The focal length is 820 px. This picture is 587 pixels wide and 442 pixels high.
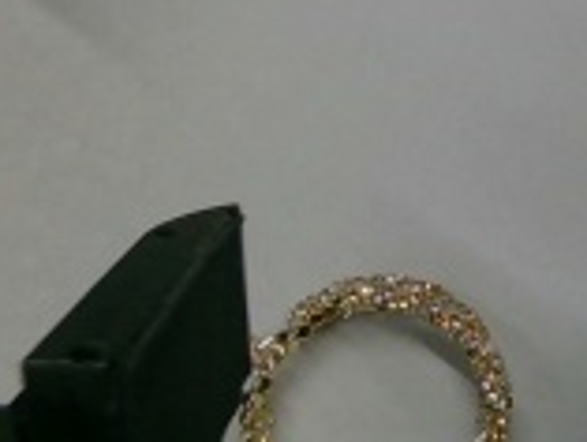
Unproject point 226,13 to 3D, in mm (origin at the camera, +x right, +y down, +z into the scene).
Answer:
(-16, -51, 203)

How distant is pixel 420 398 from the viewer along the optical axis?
0.448ft

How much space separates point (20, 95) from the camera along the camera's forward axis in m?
0.203

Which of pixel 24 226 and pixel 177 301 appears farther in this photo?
pixel 24 226

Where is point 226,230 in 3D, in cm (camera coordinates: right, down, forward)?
(-0.7, 0.1, 9.4)

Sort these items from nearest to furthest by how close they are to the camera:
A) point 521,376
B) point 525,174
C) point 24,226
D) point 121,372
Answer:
1. point 121,372
2. point 521,376
3. point 525,174
4. point 24,226

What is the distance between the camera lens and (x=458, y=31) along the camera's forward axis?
0.597 ft

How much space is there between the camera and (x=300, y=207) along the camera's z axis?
165mm

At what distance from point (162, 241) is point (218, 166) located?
3.36 inches

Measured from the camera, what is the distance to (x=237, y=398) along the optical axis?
0.096 meters

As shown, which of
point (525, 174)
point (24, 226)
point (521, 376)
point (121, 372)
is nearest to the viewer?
point (121, 372)

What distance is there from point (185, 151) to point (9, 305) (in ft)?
0.149

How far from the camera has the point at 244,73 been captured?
19.0 centimetres

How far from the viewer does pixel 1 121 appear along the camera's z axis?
199 mm

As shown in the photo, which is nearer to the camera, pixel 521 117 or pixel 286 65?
pixel 521 117

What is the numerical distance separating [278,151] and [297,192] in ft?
0.040

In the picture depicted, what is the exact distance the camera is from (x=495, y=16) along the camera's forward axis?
182 mm

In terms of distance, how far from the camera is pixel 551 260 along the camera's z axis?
0.474 feet

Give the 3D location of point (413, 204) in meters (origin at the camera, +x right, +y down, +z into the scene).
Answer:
(0.024, -0.003, 0.159)

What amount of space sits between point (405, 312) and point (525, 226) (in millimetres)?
28

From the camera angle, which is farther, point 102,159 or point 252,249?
point 102,159

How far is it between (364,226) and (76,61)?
8.9 cm

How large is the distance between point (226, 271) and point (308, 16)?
0.117 m
